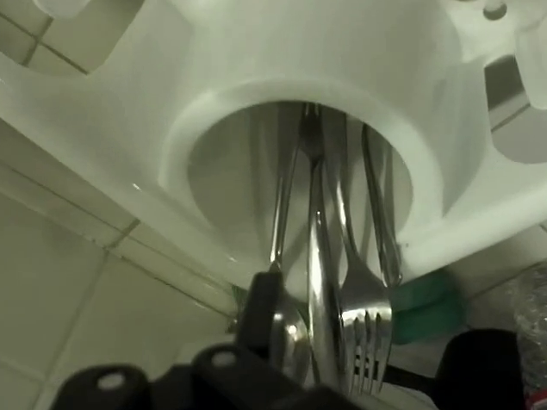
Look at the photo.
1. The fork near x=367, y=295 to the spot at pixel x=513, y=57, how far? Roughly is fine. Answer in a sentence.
In the real scene, the fork near x=367, y=295 and the spot at pixel x=513, y=57 are separated by 0.14 meters, point to point.
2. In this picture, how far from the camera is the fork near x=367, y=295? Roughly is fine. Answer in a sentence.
Along the camera's viewing axis, the fork near x=367, y=295 is 0.28 meters out.
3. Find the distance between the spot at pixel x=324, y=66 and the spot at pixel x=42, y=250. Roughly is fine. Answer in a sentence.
The spot at pixel x=324, y=66 and the spot at pixel x=42, y=250 sit about 0.29 meters from each other.
